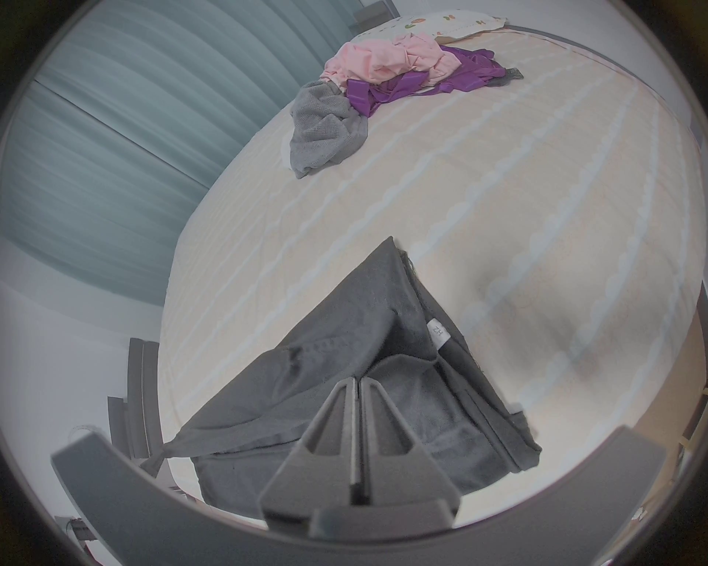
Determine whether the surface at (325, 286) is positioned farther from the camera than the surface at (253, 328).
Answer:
no
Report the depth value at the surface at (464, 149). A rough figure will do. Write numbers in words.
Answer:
one hundred eighty millimetres
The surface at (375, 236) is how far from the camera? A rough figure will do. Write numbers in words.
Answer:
two hundred six millimetres
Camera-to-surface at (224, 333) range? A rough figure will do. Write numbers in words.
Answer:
three hundred seven millimetres
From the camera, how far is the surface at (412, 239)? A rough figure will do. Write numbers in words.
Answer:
one hundred eighty-three millimetres
